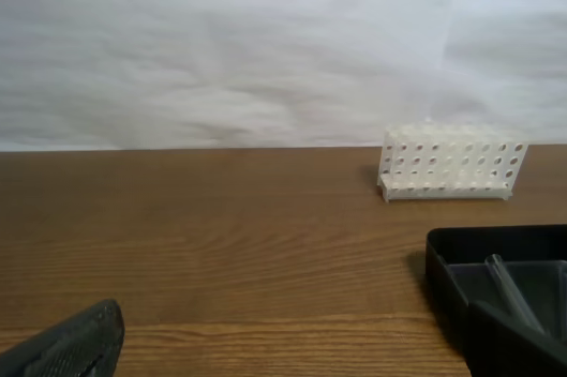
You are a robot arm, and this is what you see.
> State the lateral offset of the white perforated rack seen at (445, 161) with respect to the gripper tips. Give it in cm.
right: 19.5
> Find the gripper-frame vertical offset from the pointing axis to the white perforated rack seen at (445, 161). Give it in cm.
down: 9.0
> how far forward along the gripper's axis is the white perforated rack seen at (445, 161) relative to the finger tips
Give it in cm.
36.4
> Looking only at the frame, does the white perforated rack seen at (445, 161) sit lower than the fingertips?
no
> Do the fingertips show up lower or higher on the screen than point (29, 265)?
lower
